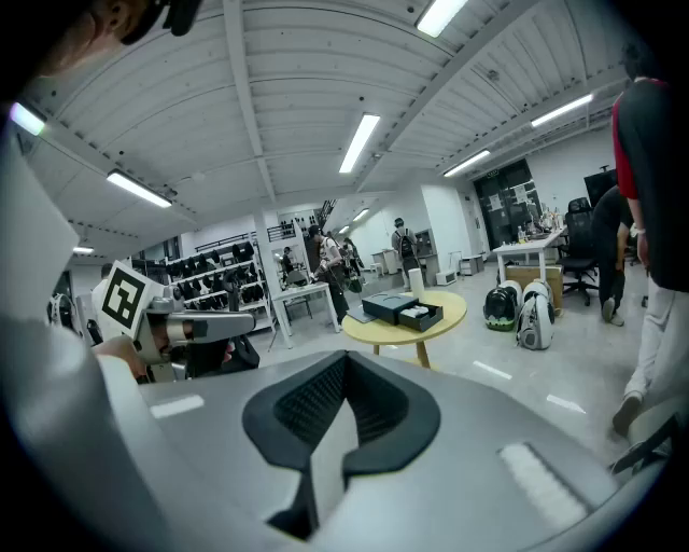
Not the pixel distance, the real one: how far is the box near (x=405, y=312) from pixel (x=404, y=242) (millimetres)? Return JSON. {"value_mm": 3040}
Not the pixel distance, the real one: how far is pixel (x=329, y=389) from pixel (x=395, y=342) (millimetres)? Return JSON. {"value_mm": 482}
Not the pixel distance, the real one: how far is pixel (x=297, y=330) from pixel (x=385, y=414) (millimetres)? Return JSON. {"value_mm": 3047}
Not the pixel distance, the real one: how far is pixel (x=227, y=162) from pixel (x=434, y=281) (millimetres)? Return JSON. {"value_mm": 4586}
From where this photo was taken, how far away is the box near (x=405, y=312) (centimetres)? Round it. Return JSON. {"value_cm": 61}
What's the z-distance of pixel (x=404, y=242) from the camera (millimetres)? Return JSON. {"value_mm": 3369}
